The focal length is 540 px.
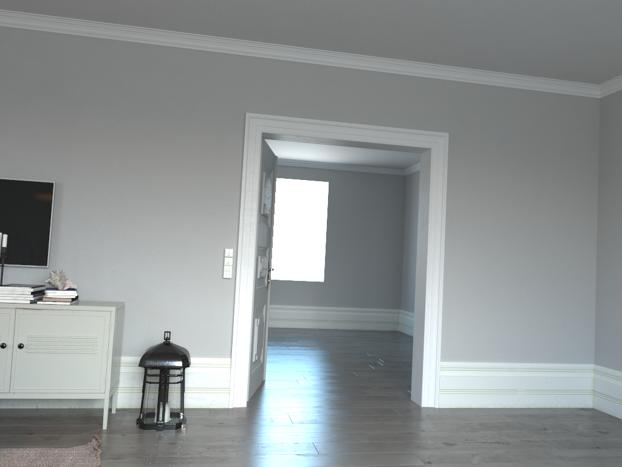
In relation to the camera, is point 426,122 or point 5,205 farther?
point 426,122

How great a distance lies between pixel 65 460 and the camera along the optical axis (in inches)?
110

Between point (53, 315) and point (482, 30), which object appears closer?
point (53, 315)

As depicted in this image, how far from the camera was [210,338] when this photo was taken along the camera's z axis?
399cm

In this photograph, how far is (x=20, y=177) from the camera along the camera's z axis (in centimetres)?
380

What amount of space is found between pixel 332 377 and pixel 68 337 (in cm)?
262

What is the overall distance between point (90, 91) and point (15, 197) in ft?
3.01

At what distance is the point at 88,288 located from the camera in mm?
3847

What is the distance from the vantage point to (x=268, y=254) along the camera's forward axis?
16.0 ft

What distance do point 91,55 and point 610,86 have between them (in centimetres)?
417

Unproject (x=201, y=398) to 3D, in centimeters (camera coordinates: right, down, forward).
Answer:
(-80, 123, 392)

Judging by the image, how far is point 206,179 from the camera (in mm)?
4040

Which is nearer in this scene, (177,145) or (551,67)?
(177,145)

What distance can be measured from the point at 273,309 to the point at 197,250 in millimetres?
4867

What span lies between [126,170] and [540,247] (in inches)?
133

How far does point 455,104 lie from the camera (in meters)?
4.45

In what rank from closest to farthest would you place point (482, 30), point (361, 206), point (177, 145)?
1. point (482, 30)
2. point (177, 145)
3. point (361, 206)

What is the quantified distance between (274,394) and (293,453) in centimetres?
133

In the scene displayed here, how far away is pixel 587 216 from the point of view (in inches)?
183

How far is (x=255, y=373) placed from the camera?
444 cm

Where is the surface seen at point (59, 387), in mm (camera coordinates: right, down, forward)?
(-1539, 965, 3301)

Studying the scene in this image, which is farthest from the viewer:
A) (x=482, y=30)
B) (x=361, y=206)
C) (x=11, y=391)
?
(x=361, y=206)

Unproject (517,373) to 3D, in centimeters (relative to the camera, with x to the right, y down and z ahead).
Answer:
(169, 117, 442)
